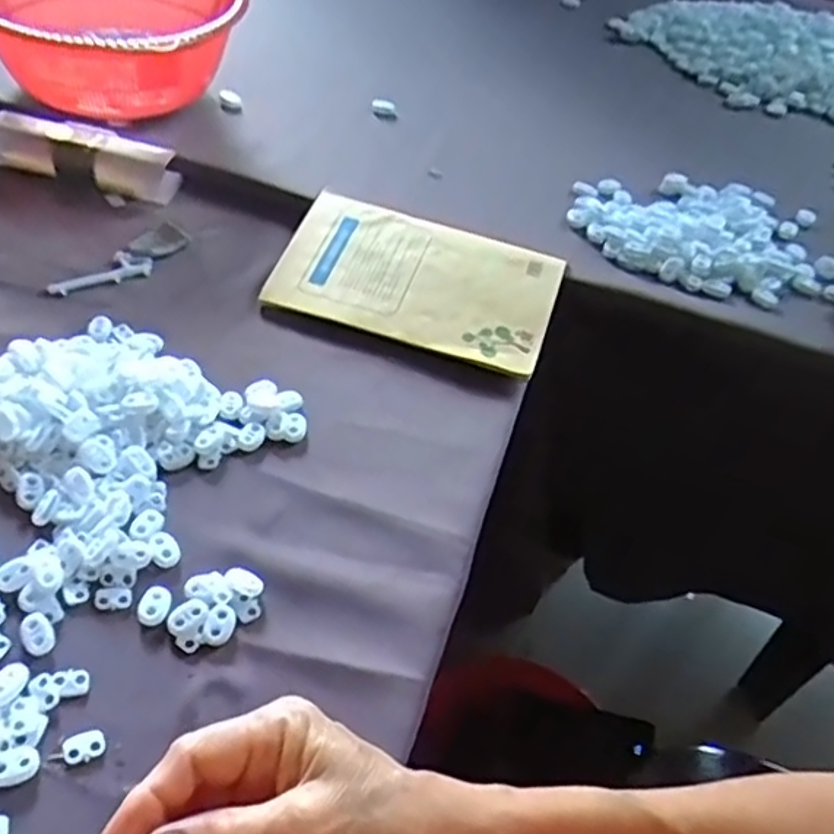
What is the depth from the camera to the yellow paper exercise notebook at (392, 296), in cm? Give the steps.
Opposite edges: (284, 248), (549, 322)
True size parallel to the image plane ≈ 20.9 cm
Size in the image = √((549 − 284)² + (322 − 248)²) = 275 px
Focal length ≈ 820 px
Depth = focal length × true size ÷ size in the image = 820 × 20.9 ÷ 275 = 62.3 cm
